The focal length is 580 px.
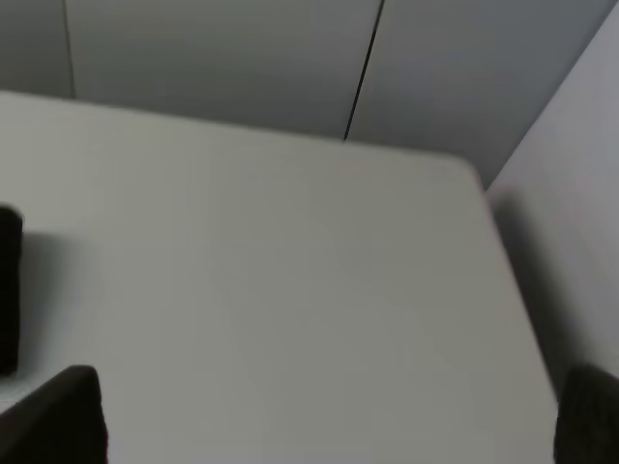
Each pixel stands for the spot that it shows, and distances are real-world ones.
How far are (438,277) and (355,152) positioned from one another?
0.202 meters

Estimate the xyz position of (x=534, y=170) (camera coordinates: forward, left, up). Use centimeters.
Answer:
(79.9, -30.9, 8.9)

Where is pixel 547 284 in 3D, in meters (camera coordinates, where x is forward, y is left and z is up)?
(0.724, -0.297, -0.060)

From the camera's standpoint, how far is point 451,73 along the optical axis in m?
0.766

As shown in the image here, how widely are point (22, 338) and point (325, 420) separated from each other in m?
0.248

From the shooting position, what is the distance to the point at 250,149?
67.7 cm

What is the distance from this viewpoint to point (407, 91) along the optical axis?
2.585 ft

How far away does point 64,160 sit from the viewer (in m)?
0.610

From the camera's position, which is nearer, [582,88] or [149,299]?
[149,299]

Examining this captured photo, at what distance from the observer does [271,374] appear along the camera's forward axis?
0.481 m

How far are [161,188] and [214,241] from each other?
8.8 centimetres

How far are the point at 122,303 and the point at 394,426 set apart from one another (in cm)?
25.0

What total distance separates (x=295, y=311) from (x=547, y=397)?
233 millimetres

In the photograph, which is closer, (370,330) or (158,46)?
(370,330)

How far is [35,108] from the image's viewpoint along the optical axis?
0.657m

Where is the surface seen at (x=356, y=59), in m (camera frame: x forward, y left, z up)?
(0.756, -0.064, 0.228)

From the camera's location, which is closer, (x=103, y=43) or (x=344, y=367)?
(x=344, y=367)

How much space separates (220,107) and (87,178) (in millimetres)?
267

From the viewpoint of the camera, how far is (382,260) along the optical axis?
593 mm

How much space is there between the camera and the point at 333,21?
2.360 ft

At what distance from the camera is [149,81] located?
2.575 feet
